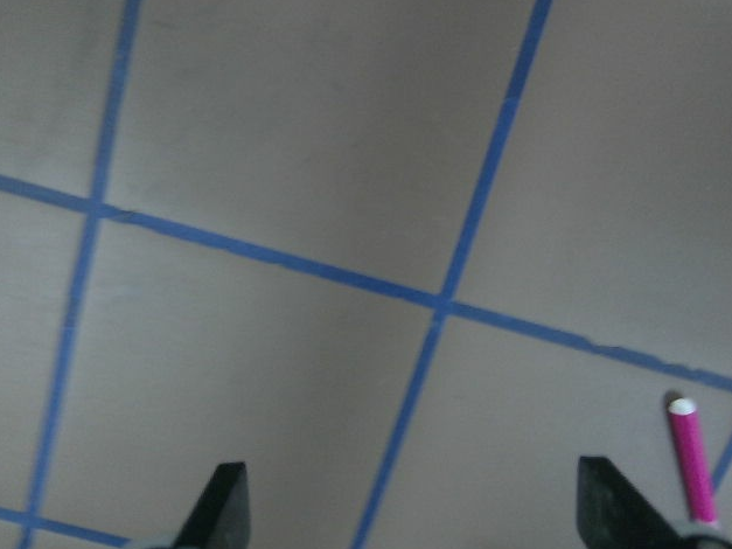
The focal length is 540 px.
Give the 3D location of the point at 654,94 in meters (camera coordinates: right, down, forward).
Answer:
(0.183, -0.115, 0.339)

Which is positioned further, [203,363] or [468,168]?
[203,363]

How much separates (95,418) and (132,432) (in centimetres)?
2.8

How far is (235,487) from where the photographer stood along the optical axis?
13.1 centimetres

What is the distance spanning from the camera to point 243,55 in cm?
33.3

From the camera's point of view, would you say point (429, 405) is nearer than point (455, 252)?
No

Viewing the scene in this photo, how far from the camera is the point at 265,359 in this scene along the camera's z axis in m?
0.38

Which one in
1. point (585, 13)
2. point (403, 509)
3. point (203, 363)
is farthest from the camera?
point (403, 509)

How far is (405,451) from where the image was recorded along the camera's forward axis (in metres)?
0.39

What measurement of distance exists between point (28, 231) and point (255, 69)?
183 mm

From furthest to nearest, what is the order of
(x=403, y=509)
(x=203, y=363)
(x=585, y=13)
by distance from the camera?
(x=403, y=509), (x=203, y=363), (x=585, y=13)

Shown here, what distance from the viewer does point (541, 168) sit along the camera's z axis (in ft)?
1.14

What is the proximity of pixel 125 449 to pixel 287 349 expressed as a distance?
14.0cm

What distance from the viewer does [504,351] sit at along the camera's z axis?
37.6 cm

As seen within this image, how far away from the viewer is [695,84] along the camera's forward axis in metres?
0.34

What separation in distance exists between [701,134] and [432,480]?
29.9cm

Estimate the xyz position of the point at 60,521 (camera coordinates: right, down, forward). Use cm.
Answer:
(-22.7, 18.4, 40.3)

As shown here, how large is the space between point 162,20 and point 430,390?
29.6 cm

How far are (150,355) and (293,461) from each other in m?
0.13

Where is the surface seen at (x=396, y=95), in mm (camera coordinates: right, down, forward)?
(19, -113, 338)

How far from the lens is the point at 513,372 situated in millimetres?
379

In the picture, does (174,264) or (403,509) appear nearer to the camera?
(174,264)

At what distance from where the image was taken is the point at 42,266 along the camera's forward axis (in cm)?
36.1
